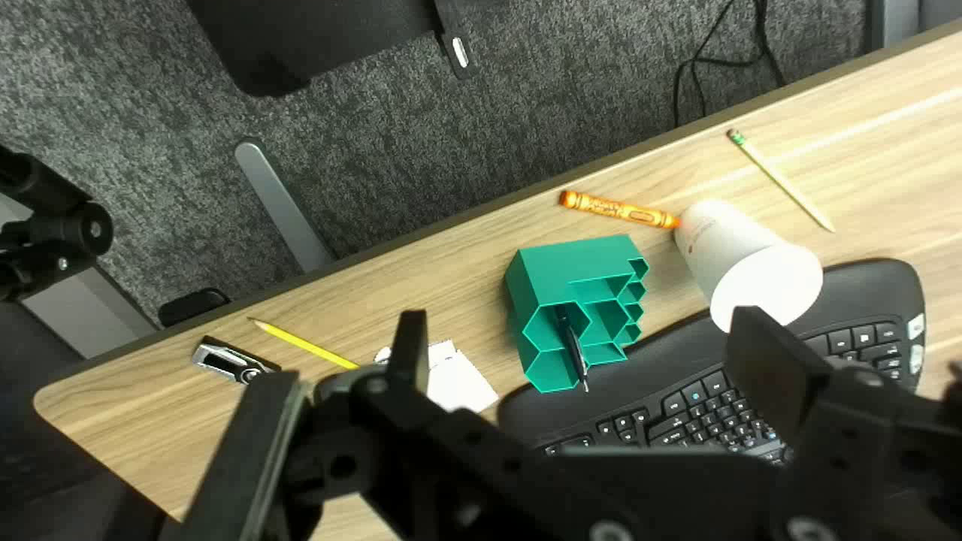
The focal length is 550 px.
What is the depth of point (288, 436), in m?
0.100
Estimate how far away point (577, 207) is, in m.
0.498
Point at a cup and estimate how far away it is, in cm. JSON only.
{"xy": [718, 244], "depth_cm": 46.8}
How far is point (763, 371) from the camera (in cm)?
14.2
